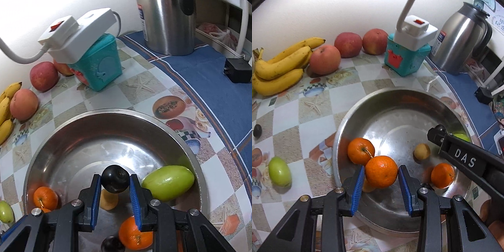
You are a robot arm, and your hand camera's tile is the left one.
**Question:** Does the dark plum near 115,178 surpass 60 millimeters in width?
**Answer:** No

**Question:** Depth estimate for the green fruit near 168,183, please. Tell me briefly.
**Answer:** Around 108 millimeters.

**Question:** What is the depth value of the steel bowl near 71,134? Tell me briefly.
**Answer:** 175 millimeters or so.

**Question:** For the small yellow fruit near 109,200 and the dark plum near 115,178, whose distance to the camera is larger? Tell me briefly.
**Answer:** The small yellow fruit sits farther back.

